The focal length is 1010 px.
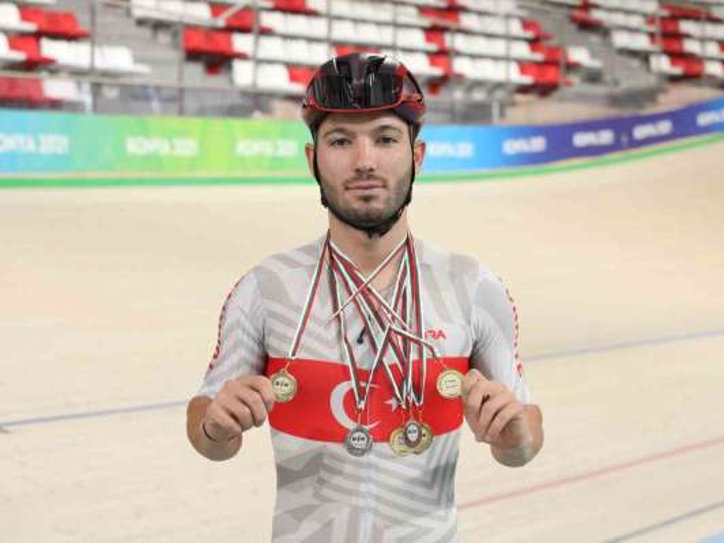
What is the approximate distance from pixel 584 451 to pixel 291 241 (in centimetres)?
469

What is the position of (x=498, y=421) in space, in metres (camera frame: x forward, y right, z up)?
(1.27, 0.17, -0.19)

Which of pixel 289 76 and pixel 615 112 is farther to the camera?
pixel 615 112

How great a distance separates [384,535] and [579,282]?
638 centimetres

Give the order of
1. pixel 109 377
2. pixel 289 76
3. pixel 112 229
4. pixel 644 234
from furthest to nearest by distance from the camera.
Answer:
pixel 289 76
pixel 644 234
pixel 112 229
pixel 109 377

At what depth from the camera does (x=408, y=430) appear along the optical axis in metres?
1.41

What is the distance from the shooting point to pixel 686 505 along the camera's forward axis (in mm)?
3300

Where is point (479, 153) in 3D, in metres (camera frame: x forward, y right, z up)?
(12.42, 1.45, 1.46)

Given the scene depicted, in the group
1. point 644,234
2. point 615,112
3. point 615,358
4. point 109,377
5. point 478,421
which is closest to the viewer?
point 478,421

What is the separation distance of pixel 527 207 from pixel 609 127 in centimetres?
405

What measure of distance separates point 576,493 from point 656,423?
100cm

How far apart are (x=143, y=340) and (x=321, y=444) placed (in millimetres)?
3874

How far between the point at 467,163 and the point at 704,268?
435 centimetres

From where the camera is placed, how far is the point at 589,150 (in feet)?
45.5

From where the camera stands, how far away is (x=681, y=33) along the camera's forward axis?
19124mm

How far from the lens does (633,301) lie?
23.6ft

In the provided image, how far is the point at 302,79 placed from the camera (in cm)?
1205

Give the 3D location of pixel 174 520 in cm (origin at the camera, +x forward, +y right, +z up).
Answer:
(299, -56, -74)

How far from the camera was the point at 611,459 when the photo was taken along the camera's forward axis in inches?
147

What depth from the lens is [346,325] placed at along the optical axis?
145cm

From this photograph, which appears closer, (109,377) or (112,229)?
(109,377)

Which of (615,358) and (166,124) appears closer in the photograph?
(615,358)

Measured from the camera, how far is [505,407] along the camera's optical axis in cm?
128
